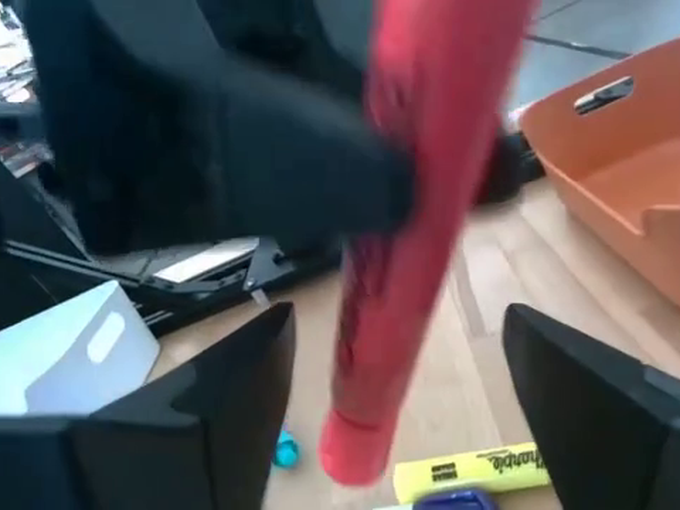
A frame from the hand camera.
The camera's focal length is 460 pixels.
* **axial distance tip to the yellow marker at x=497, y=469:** 6.2 centimeters
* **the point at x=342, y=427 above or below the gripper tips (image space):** below
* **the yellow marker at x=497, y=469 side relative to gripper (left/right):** right
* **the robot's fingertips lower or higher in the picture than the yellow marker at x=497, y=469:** higher
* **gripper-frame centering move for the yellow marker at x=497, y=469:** right by 5.2 centimeters, down by 10.6 centimeters
